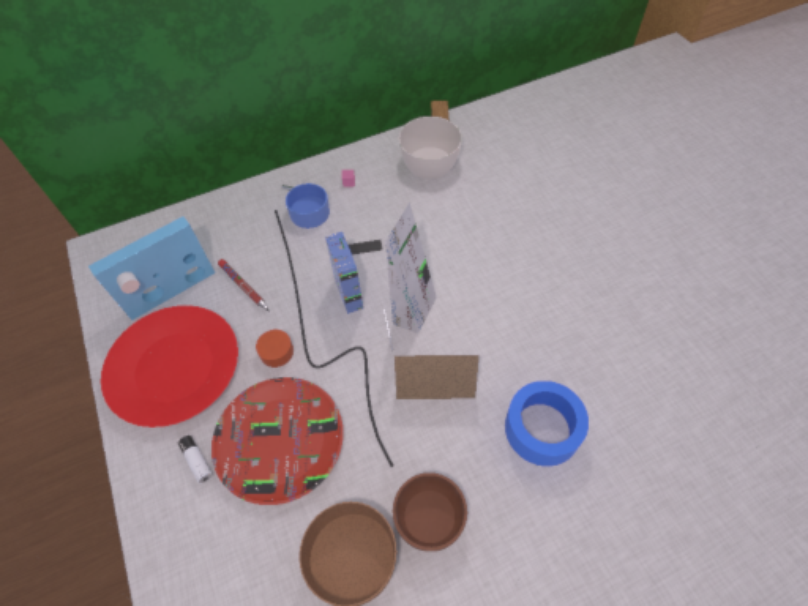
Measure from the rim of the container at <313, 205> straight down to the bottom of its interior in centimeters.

3.1 cm

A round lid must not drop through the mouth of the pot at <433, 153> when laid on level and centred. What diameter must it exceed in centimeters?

11.7 cm

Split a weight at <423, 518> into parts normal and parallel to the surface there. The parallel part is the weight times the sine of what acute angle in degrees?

0 deg

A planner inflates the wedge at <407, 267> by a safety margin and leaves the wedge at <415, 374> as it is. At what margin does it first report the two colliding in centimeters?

8.6 cm

